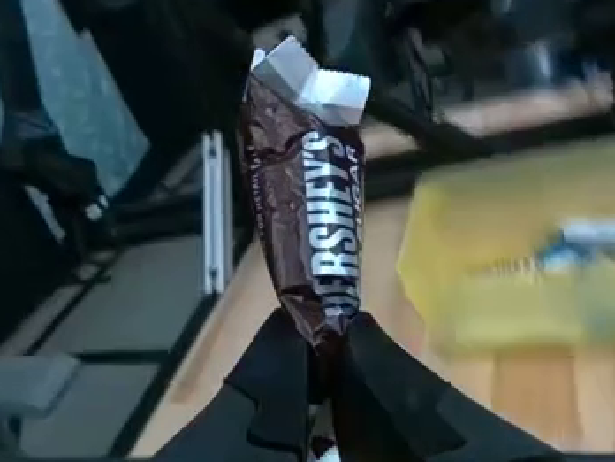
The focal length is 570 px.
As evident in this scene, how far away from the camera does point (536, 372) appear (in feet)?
1.077

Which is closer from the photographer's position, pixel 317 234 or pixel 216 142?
pixel 317 234

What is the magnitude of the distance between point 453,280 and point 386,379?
0.261m

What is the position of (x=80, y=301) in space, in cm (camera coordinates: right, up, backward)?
(-108.2, -33.7, -266.7)

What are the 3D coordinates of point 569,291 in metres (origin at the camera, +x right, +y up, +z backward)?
(0.139, -0.032, -0.311)

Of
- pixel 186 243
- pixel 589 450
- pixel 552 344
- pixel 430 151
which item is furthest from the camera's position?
pixel 186 243

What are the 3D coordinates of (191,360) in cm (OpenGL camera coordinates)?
(-9.2, -10.2, -44.6)

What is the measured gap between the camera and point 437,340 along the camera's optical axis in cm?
35.6

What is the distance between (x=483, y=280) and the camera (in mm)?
323

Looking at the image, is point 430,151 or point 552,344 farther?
point 430,151

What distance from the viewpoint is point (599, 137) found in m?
0.502

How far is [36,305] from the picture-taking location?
2.687 m

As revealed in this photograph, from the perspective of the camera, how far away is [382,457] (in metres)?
0.073

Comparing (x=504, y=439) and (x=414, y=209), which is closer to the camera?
(x=504, y=439)

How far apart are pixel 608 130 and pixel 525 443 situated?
1.666 feet

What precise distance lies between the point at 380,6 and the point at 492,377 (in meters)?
0.222

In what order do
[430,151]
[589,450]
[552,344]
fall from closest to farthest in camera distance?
[589,450], [552,344], [430,151]

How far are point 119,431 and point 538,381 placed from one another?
282 millimetres

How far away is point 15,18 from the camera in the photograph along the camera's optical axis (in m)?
0.625

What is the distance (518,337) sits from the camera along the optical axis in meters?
0.337

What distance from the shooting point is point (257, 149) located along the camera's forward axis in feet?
0.354

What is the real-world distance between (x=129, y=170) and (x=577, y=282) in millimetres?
3288

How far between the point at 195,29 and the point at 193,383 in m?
0.305
